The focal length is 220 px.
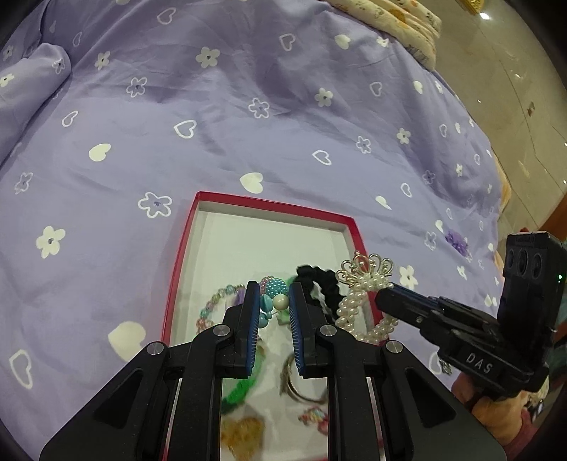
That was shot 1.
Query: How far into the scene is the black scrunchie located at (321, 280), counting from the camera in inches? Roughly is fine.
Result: 8 inches
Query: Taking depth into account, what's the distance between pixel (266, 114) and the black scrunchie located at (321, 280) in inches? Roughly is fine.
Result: 12 inches
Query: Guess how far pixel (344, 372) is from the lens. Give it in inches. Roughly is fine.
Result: 2 inches
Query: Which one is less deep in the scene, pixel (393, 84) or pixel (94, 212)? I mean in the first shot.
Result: pixel (94, 212)
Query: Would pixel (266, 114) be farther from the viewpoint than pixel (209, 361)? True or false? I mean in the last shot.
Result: true
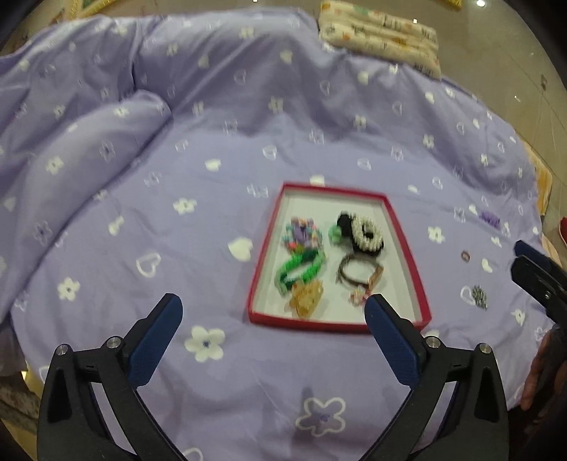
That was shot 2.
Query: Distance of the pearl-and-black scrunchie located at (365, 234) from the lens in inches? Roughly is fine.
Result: 12 inches
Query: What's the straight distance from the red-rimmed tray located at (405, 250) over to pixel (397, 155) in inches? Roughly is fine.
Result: 15 inches
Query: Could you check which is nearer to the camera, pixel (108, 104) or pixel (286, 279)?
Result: pixel (286, 279)
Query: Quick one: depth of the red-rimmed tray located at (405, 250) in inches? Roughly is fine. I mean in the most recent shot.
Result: 11 inches
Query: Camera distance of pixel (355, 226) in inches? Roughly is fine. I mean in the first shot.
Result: 11 inches
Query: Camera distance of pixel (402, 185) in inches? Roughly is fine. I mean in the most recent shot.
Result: 18 inches
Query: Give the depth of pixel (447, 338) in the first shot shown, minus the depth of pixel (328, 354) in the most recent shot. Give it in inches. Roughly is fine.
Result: -4 inches
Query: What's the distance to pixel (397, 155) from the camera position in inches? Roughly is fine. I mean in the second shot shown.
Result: 21 inches
